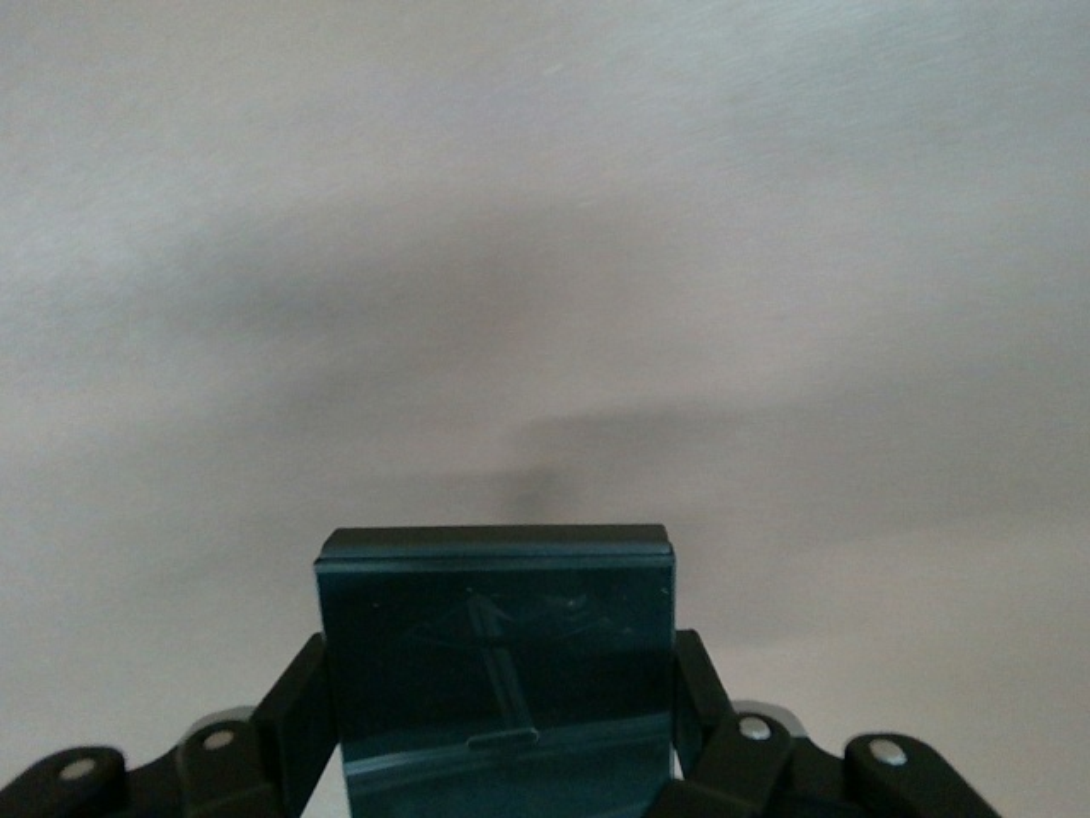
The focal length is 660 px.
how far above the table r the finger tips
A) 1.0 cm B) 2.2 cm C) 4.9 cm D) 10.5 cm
C
